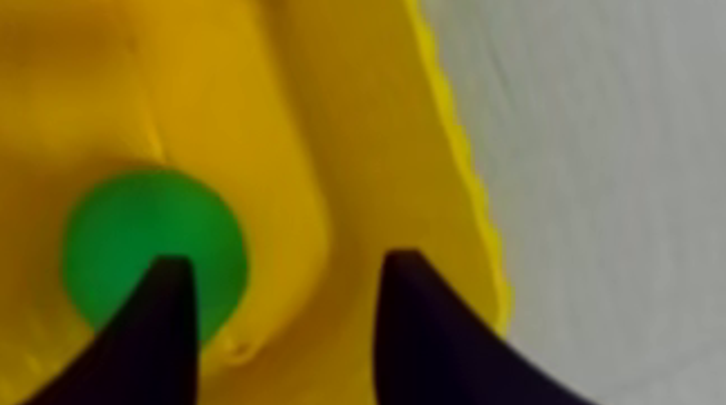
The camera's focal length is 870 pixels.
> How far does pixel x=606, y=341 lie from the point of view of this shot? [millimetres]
~359 mm.
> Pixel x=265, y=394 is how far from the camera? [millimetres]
~320 mm.
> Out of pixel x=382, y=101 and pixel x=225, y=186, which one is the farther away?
Pixel x=225, y=186.
